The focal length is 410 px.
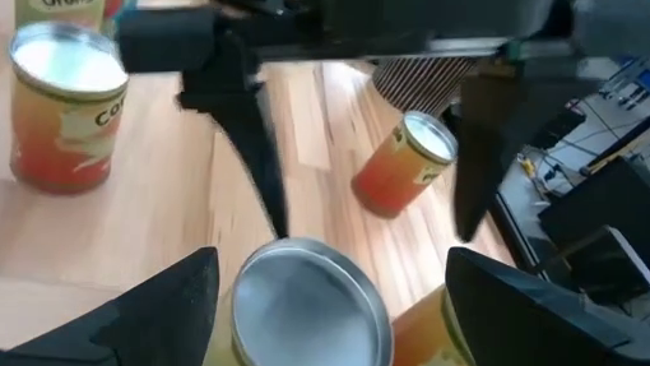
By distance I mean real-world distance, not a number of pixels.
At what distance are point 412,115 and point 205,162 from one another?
0.683ft

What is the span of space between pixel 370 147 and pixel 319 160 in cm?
9.8

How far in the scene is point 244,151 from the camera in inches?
6.29

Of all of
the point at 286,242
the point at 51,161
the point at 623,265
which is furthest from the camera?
the point at 623,265

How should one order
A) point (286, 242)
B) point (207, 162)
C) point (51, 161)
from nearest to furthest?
point (286, 242) → point (51, 161) → point (207, 162)

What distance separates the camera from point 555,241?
8.115 feet

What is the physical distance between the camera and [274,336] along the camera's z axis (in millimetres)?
146

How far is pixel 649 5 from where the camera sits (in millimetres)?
140

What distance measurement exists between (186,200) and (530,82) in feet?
0.89

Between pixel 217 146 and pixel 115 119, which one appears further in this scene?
pixel 217 146

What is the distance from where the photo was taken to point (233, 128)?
0.15 metres

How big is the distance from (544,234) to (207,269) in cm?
282.9

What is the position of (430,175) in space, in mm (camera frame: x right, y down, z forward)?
(103, -7, 414)

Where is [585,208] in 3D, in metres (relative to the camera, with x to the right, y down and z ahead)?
(1.444, 0.142, 2.356)

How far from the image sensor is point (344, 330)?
0.16 metres

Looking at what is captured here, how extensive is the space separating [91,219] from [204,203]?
8.9 centimetres

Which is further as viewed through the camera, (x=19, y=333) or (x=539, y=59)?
(x=19, y=333)

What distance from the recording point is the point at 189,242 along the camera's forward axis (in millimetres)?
312

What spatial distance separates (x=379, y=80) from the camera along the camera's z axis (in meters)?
0.66

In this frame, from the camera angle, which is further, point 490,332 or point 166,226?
point 166,226

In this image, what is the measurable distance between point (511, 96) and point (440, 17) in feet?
0.25

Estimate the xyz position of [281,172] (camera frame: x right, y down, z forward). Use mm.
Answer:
(-19, -4, 172)

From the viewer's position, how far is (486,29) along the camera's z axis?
0.314ft
